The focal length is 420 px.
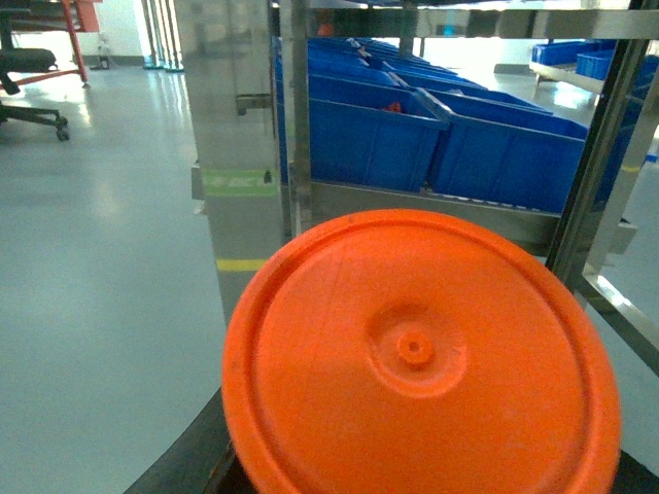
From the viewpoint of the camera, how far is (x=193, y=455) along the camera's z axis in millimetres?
67

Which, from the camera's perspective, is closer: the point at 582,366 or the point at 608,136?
the point at 582,366

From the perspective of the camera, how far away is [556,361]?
6.6 cm

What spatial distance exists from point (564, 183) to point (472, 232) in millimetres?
1008

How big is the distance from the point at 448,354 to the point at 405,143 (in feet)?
2.740

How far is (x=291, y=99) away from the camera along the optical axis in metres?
0.743

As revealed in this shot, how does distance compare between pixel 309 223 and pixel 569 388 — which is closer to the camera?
pixel 569 388

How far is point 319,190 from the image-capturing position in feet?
2.787

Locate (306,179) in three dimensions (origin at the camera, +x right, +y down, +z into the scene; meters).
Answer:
(-0.052, -0.137, 0.740)

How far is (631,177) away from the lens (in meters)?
0.738

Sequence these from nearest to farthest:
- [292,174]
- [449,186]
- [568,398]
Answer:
[568,398] → [292,174] → [449,186]

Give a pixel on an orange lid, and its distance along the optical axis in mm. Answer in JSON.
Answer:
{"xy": [422, 355], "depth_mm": 67}

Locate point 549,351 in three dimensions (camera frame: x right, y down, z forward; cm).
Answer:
(3.4, 1.5, 6.6)

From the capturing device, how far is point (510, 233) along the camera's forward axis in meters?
0.912

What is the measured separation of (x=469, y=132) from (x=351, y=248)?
867 millimetres

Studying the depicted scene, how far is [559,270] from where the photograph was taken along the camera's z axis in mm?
894

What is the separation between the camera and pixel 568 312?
67mm

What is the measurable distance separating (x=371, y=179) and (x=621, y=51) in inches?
19.51
